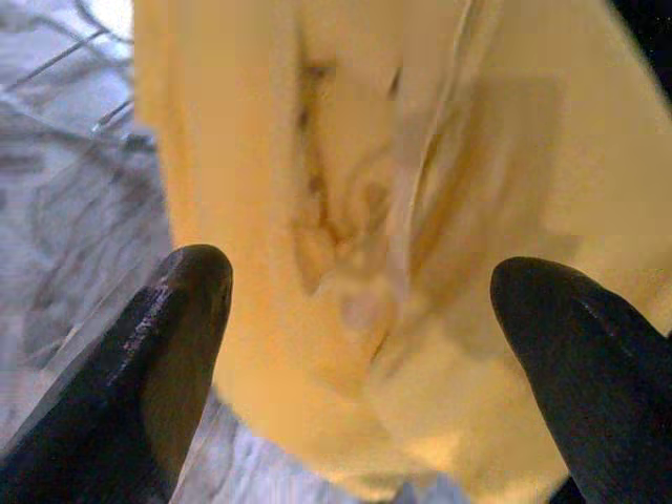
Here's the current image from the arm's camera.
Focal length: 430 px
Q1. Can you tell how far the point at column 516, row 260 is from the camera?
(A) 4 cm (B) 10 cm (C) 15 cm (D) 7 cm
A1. (B) 10 cm

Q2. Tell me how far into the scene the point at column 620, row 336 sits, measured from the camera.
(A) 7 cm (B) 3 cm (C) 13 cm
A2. (A) 7 cm

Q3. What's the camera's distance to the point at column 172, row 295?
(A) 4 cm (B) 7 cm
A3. (B) 7 cm

